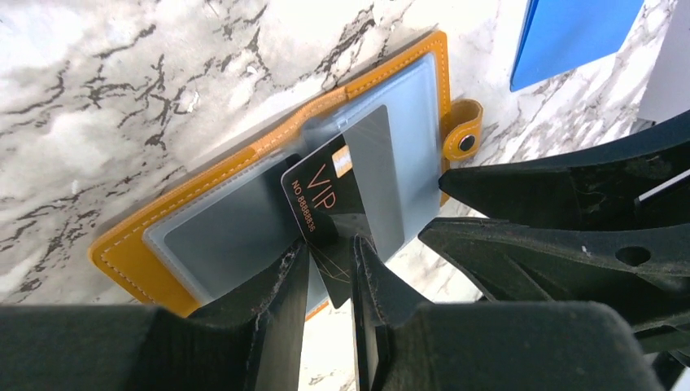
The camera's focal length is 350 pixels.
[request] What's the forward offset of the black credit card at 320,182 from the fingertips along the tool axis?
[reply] 0.9 cm
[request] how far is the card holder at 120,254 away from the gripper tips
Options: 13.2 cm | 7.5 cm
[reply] 7.5 cm
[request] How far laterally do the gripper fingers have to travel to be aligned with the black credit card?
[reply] 0.3 cm to the left
